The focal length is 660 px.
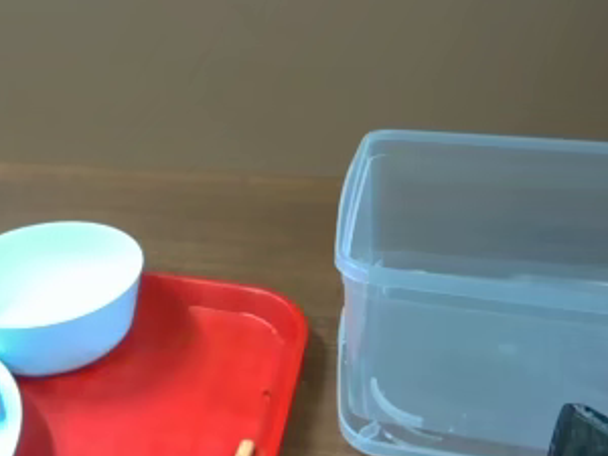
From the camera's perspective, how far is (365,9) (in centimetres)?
56.3

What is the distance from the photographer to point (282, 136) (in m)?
0.62

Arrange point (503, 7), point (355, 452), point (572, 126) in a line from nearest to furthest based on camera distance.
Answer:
1. point (355, 452)
2. point (503, 7)
3. point (572, 126)

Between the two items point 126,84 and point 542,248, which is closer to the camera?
point 542,248

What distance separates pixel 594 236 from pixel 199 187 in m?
0.33

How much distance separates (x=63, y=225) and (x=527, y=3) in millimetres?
408

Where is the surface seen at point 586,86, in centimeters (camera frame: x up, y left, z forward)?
(12.1, -23.8, 57.9)

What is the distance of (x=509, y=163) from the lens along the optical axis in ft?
1.45

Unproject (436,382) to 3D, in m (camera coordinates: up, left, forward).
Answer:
(-0.073, -0.062, 0.326)

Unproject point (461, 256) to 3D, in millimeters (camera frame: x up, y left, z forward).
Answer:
(-19, -110, 483)

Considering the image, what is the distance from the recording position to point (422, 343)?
312mm

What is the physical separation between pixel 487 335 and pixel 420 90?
33.7 centimetres

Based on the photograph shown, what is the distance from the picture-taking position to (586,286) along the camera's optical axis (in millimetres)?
469

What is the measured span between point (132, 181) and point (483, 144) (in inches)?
13.12

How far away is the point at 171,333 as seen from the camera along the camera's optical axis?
1.363 ft

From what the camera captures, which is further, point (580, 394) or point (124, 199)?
point (124, 199)

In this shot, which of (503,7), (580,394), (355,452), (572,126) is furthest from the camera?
(572,126)

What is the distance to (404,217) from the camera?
474 mm

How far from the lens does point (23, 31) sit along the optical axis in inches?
23.46

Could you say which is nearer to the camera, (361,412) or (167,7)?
(361,412)

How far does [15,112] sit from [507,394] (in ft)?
1.76

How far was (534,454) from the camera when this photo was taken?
339 mm

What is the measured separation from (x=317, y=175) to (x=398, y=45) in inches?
5.64
